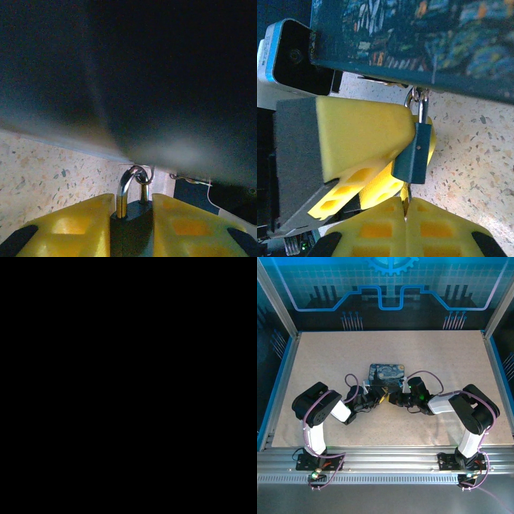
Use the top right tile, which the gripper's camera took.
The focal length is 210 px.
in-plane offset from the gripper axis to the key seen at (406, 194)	Right 0.0 centimeters / up 0.6 centimeters
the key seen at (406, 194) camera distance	9.3 centimeters
